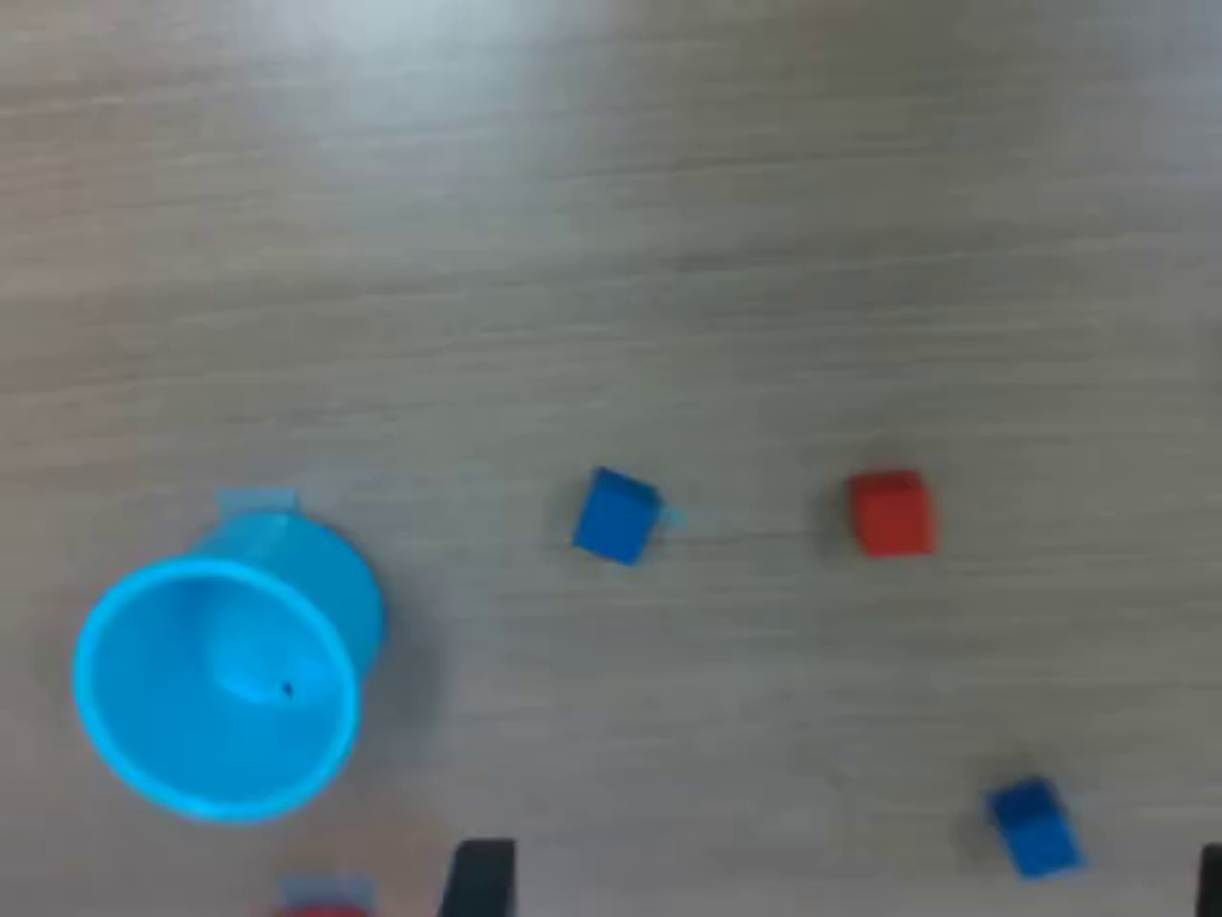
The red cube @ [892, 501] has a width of 2.8 centimeters.
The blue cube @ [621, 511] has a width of 2.6 centimeters.
